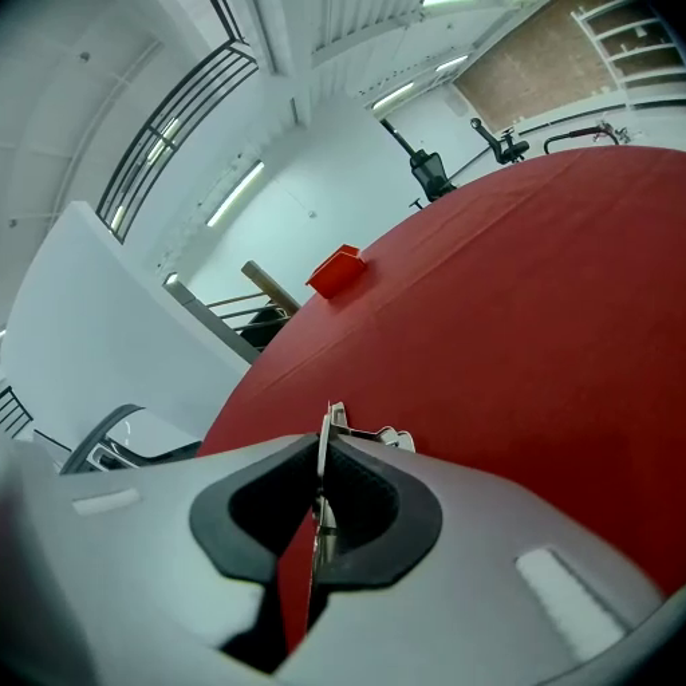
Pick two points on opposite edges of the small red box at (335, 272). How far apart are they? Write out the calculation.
Actual size ≈ 13.3 cm
Endpoints: (316, 290), (358, 253)
Size in pixels = √((358 − 316)² + (290 − 253)²) = 56 px
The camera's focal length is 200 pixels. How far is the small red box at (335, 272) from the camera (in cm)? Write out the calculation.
Depth = focal length × actual size / size in pixels = 200 × 13.3 / 56 = 47.5 cm
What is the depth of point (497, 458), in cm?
7.5
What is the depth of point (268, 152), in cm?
252.8
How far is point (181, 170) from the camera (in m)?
1.701
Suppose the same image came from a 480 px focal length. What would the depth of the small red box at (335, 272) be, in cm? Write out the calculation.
Depth = focal length × actual size / size in pixels = 480 × 13.3 / 56 = 114.0 cm
